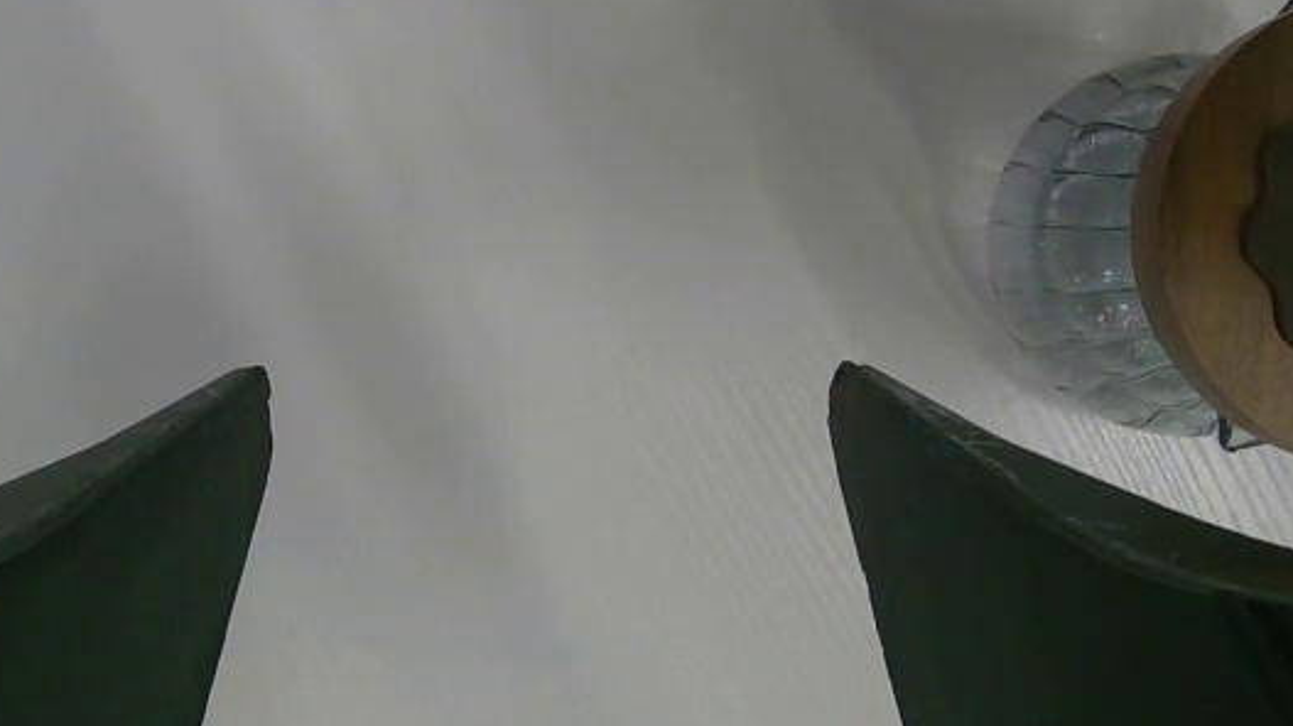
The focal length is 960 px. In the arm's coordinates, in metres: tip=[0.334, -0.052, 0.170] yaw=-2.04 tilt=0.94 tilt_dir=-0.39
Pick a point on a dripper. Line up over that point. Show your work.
Dripper: pixel (1215, 251)
Where the gripper would land: (610, 351)
Offset right in the picture ~ 0.130 m
Offset up in the picture ~ 0.024 m
Picture right, in the arm's axes = (cos(yaw), sin(yaw)) = (cos(-2.04), sin(-2.04)) = (-0.452, -0.892)
Picture up, in the arm's axes = (-sin(yaw), cos(yaw)) = (0.892, -0.452)
Move = offset right * picture right + offset up * picture up = 0.130 * (-0.452, -0.892) + 0.024 * (0.892, -0.452) = (-0.037, -0.127) m
Goal = tip + move = (0.334, -0.052) + (-0.037, -0.127) = (0.297, -0.179) m
Length of the move = sqrt((-0.037)**2 + (-0.127)**2) = 0.132 m
Lined up to begin with (within 0.02 m)? 0.132 >= 0.02, so no
